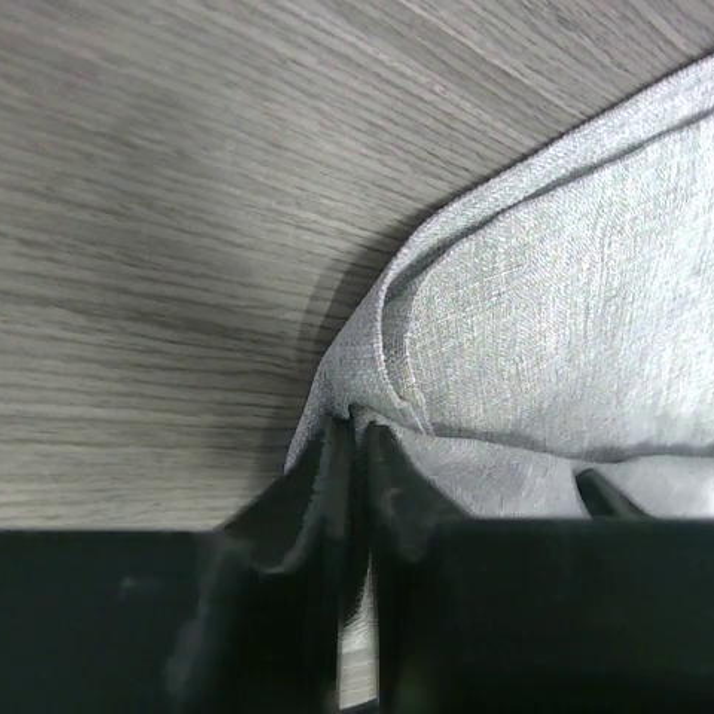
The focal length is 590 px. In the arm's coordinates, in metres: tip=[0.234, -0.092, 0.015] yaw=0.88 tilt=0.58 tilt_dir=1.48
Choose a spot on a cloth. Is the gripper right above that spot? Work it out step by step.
Cloth: pixel (567, 323)
Going straight down, the gripper lands at: (348, 423)
Offset right in the picture ~ 0.073 m
Offset up in the picture ~ 0.012 m
Picture right, in the arm's axes = (cos(yaw), sin(yaw)) = (cos(0.88), sin(0.88)) = (0.637, 0.771)
Picture up, in the arm's axes = (-sin(yaw), cos(yaw)) = (-0.771, 0.637)
Move = offset right * picture right + offset up * picture up = 0.073 * (0.637, 0.771) + 0.012 * (-0.771, 0.637) = (0.037, 0.064) m
New position = tip + move = (0.234, -0.092) + (0.037, 0.064) = (0.271, -0.028) m
Distance to move = sqrt(0.037**2 + 0.064**2) = 0.074 m
Lined up (within 0.02 m)? 0.074 >= 0.02, so no
